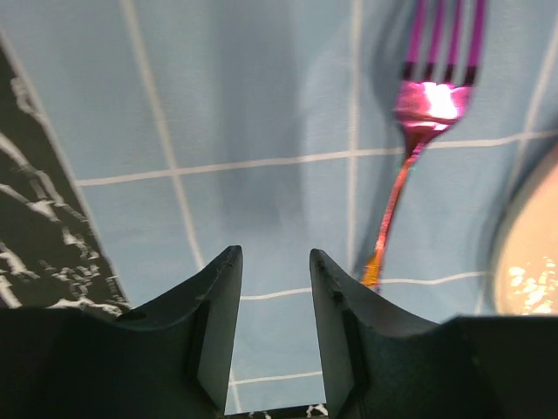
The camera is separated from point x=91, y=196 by 159 mm.
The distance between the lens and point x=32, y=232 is 168 mm.
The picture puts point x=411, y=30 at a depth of 129 mm.
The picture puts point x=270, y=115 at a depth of 144 mm.
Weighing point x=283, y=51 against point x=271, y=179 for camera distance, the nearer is point x=283, y=51.
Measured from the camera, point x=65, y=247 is 174 mm away.
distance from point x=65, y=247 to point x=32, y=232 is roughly 16 mm
